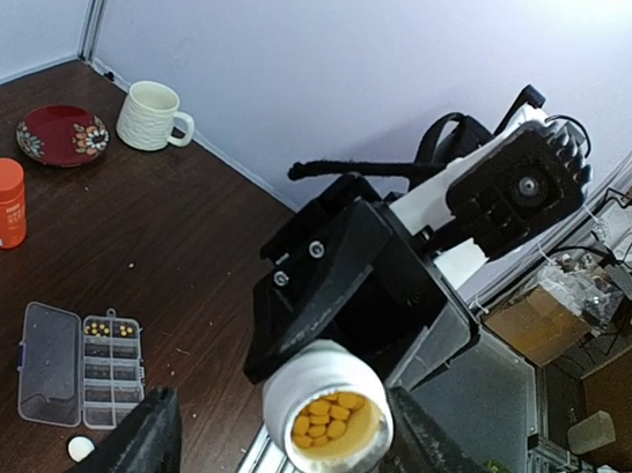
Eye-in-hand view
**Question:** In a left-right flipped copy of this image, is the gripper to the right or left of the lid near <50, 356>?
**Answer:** left

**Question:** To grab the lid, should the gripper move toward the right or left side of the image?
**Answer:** left

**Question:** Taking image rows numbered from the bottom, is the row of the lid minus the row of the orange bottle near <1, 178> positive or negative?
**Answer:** negative

